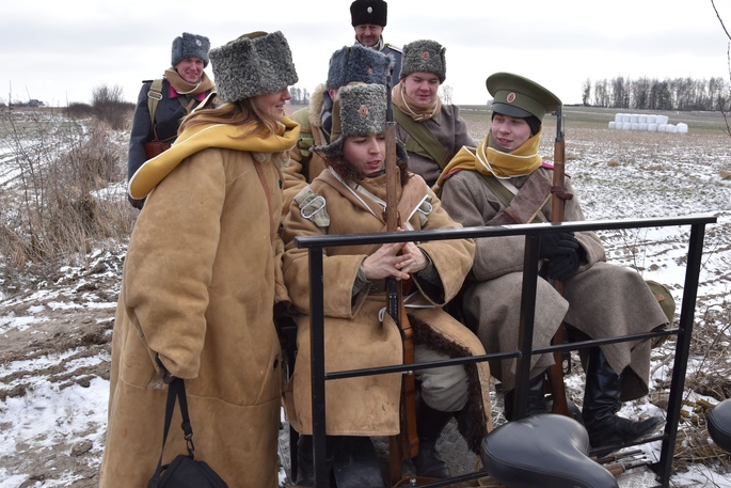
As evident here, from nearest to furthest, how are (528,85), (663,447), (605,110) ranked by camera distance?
1. (663,447)
2. (528,85)
3. (605,110)

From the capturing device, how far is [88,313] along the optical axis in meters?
5.14

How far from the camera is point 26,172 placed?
802cm

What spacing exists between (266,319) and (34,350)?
9.20 ft

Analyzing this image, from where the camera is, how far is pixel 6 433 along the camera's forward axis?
11.4ft

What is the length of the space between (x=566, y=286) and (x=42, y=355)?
3.45m

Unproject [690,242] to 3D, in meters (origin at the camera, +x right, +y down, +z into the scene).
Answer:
(1.24, 0.00, 2.39)

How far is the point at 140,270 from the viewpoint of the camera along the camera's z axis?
2.02 metres

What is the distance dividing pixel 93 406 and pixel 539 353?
9.02 ft

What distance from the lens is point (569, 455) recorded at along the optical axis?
1407 mm

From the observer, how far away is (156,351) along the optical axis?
6.72 ft

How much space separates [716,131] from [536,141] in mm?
40868

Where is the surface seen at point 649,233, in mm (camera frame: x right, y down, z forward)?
(3804, -142, 8416)

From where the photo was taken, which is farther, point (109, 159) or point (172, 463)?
point (109, 159)

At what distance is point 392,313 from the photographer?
2.44 meters

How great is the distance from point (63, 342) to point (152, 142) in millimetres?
1719

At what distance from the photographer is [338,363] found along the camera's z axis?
2.31 m

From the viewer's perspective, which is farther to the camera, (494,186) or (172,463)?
(494,186)

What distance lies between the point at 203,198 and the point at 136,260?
0.97 ft

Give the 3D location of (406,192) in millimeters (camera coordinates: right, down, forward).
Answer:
(174, -219, 2690)

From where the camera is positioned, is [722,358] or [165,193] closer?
[165,193]

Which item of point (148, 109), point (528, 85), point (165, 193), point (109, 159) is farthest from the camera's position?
point (109, 159)

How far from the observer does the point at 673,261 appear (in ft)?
22.7
